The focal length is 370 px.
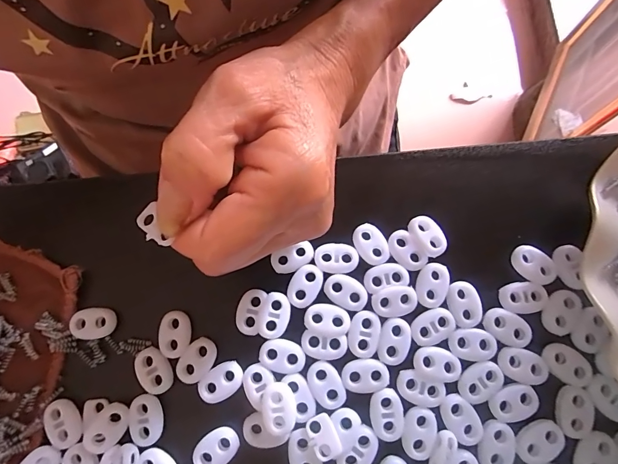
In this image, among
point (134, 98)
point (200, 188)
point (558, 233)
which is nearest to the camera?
point (200, 188)

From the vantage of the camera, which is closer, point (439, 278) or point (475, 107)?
point (439, 278)

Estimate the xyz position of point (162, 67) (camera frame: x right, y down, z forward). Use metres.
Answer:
(-0.080, -0.090, 0.203)

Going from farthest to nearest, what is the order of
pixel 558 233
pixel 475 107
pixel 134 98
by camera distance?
pixel 475 107
pixel 134 98
pixel 558 233

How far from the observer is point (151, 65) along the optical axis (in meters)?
0.20

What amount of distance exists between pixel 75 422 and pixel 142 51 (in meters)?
0.19

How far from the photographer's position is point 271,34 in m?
0.21

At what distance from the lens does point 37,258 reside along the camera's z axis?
19.4 cm

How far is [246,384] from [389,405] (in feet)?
0.23

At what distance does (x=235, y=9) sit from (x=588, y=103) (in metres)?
0.77

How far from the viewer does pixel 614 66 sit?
2.061ft

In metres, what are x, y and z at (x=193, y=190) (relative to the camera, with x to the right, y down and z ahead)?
(-0.039, -0.014, 0.127)

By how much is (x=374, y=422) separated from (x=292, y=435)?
0.127 ft

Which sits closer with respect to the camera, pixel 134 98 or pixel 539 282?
pixel 539 282

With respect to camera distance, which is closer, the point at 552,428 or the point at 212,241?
the point at 212,241

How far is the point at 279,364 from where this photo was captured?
18.1cm

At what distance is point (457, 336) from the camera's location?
180 millimetres

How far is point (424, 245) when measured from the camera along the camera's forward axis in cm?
18.7

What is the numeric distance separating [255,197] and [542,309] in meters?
0.15

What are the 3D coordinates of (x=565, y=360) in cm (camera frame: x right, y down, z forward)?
(12.1, 6.1, 17.6)

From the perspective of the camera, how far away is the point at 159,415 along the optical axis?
0.18m

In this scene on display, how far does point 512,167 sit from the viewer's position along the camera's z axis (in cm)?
20.8

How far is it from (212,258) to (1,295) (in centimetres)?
13.9
